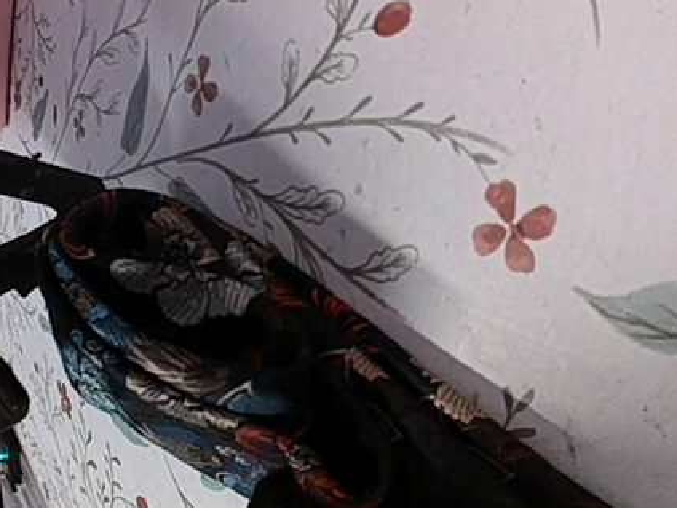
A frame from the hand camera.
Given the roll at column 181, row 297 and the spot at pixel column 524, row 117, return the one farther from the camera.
Of the roll at column 181, row 297 and the spot at pixel column 524, row 117, the more distant from the viewpoint is the roll at column 181, row 297.
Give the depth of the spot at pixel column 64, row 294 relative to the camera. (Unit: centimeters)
The range from the camera to the spot at pixel column 64, row 294 is 8.9 centimeters.
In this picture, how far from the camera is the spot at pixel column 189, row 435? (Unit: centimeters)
The spot at pixel column 189, row 435 is at a depth of 9.1 centimeters.
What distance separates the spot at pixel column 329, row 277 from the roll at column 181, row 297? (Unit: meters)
Going straight from the spot at pixel column 329, row 277 to the roll at column 181, row 297 covers 0.027 meters.
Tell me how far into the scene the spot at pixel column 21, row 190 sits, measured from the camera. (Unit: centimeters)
The depth of the spot at pixel column 21, row 190 is 11.9 centimeters.
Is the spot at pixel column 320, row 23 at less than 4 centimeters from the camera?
Nope.
